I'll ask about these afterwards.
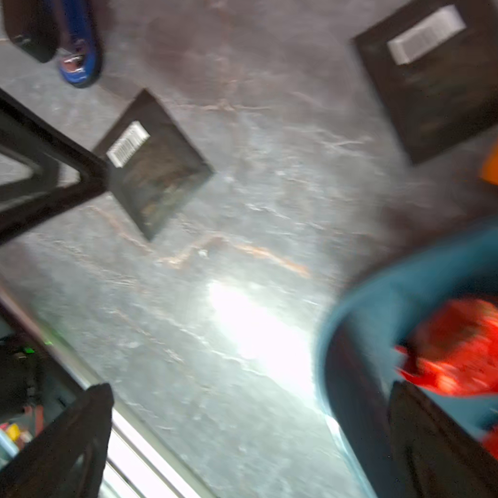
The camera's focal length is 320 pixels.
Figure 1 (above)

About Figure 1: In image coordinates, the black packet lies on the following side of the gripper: right.
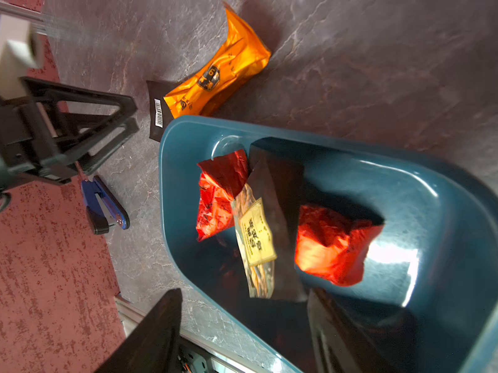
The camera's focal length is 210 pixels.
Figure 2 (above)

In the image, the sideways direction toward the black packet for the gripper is left.
